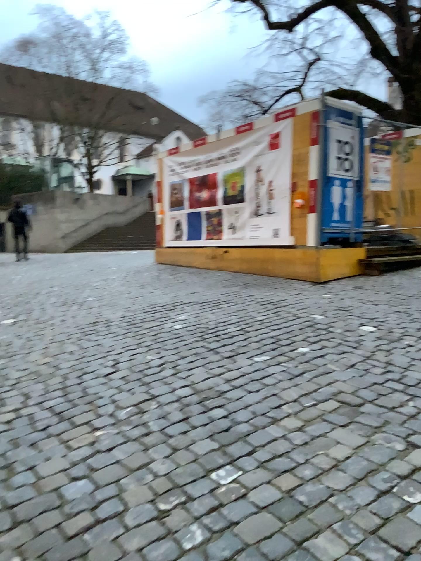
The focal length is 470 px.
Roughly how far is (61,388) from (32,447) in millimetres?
797

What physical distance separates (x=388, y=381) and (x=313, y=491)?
141cm

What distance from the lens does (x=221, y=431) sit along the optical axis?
259 centimetres

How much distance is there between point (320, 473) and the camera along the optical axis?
2.18m

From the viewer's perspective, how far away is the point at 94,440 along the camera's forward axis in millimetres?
2553

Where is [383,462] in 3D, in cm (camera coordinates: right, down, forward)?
(84, 91, 225)

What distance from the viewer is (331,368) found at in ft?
11.4

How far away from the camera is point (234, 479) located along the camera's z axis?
2.15 m

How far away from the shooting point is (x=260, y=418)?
8.98 feet

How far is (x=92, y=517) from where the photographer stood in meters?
1.93

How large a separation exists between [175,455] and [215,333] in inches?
85.6

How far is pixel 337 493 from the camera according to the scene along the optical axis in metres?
2.02

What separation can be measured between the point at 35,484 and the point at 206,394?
48.2 inches

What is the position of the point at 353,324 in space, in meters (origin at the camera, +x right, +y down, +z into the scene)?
(1.42, 0.50, 4.61)

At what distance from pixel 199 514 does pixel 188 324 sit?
2958mm

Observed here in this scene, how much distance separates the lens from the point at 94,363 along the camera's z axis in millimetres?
3758

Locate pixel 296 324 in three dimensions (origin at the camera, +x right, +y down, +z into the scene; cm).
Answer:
(88, 51, 472)
